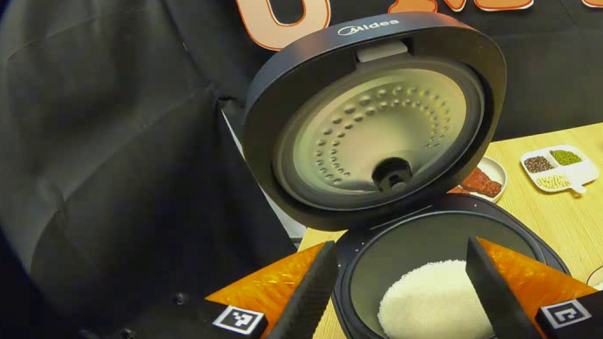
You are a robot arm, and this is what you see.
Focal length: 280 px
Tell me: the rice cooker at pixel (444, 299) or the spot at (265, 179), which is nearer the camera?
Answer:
spot at (265, 179)
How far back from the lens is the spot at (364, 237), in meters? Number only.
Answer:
0.328
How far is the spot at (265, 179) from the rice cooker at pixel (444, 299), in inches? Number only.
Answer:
11.0
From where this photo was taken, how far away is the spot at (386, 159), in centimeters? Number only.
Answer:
27.6
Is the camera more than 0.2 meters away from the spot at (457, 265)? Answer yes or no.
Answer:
Yes
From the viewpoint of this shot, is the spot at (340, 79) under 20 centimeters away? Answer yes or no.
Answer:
Yes
